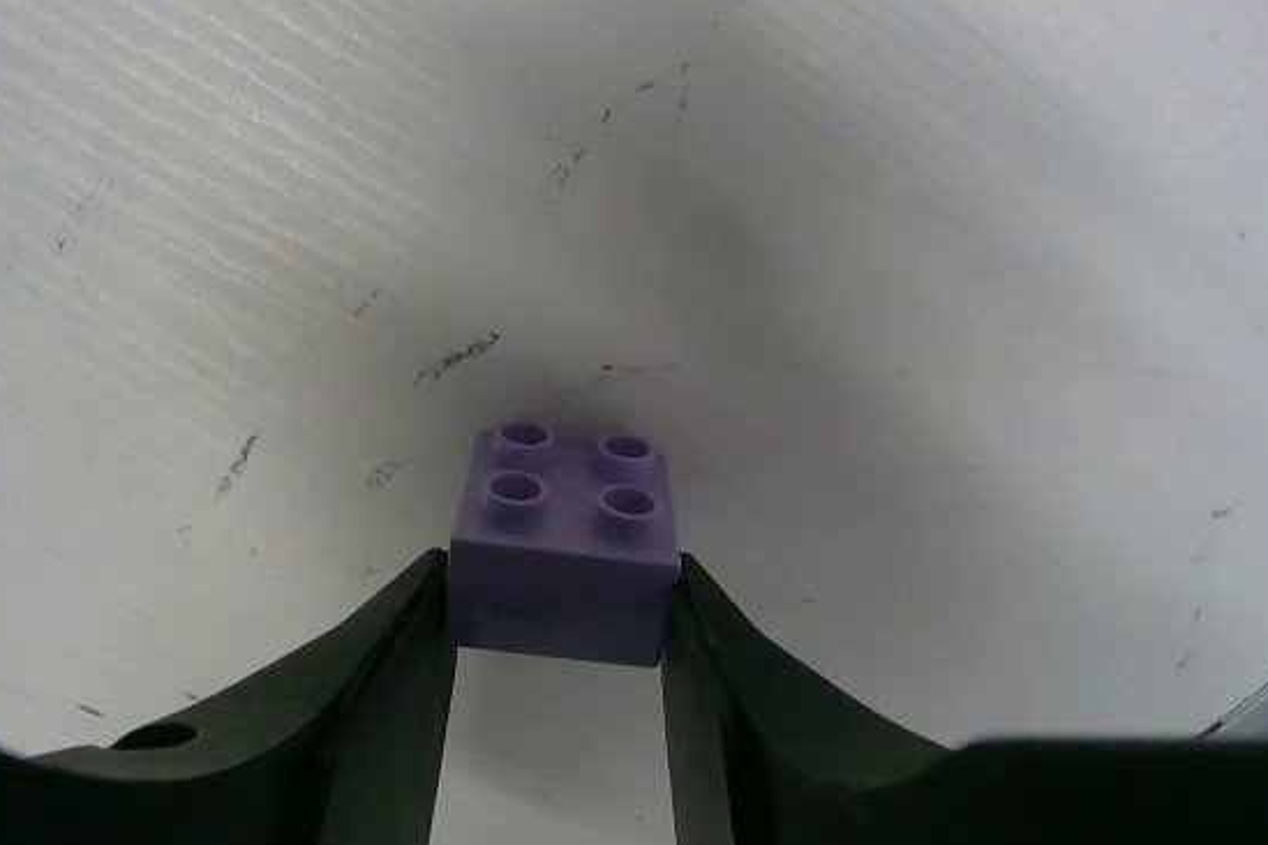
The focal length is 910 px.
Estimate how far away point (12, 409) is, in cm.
14.7
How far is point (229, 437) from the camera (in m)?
0.150
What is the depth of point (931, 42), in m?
0.120
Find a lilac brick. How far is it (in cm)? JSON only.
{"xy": [562, 529], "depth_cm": 12.6}
